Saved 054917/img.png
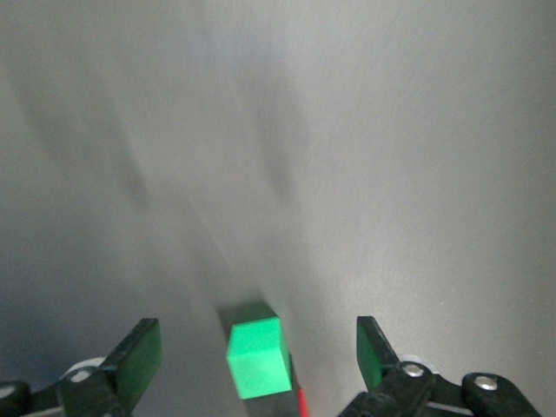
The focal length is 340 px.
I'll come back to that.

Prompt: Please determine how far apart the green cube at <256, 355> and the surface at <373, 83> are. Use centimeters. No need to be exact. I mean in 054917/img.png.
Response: ~18 cm.

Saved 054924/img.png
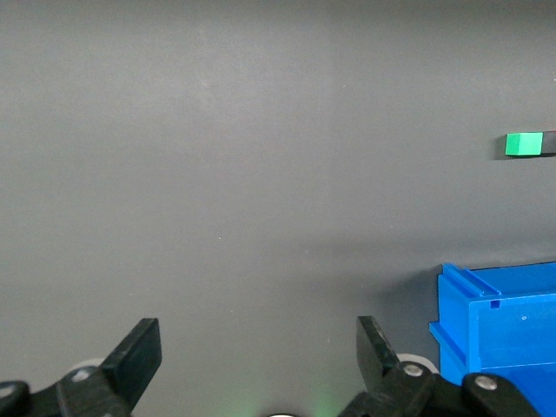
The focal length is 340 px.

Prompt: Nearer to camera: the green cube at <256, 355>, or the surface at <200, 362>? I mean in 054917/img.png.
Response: The green cube at <256, 355>.

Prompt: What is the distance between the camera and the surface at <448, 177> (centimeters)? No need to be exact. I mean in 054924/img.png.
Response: ~58 cm.

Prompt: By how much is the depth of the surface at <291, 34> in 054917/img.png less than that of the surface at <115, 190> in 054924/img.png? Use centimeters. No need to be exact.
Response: 41 cm.

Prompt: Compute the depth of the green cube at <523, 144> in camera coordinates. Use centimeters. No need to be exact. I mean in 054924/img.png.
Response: ~53 cm.

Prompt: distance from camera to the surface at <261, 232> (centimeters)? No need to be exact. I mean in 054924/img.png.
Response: ~61 cm.

